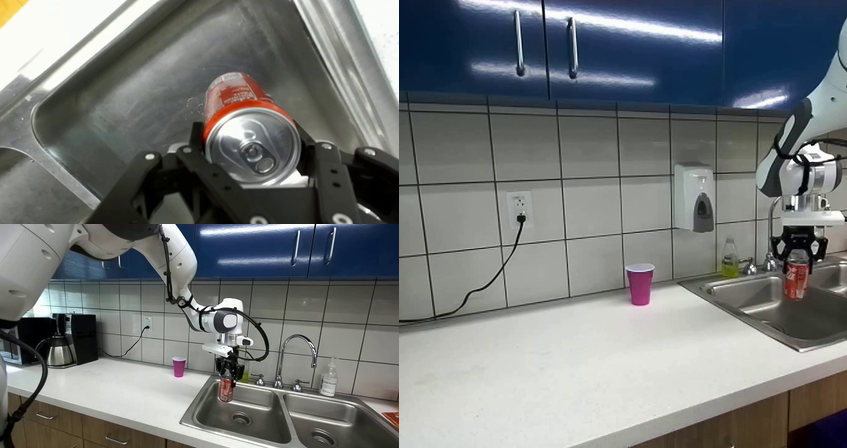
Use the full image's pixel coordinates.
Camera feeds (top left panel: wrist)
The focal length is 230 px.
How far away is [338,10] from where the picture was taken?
0.25m

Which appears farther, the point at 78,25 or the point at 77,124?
the point at 77,124

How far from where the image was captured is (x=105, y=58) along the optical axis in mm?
302

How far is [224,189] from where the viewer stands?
0.09m

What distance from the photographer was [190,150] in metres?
0.12

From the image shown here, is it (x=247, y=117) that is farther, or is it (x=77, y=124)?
(x=77, y=124)

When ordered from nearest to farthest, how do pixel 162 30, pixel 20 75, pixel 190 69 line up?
pixel 20 75, pixel 162 30, pixel 190 69

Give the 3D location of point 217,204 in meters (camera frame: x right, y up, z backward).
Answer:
(0.006, -0.033, -0.083)

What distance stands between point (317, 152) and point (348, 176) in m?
0.03

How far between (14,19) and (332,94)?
382 millimetres

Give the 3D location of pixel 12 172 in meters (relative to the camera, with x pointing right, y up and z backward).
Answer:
(-0.380, -0.125, -0.479)

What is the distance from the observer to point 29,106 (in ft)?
0.95

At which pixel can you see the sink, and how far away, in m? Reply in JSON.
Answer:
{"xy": [147, 82], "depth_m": 0.410}

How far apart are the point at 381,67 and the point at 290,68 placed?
13.7 cm

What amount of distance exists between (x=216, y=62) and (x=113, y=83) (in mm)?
181

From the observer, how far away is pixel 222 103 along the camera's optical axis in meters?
0.14

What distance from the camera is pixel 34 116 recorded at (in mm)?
298

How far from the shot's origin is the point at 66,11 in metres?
0.25
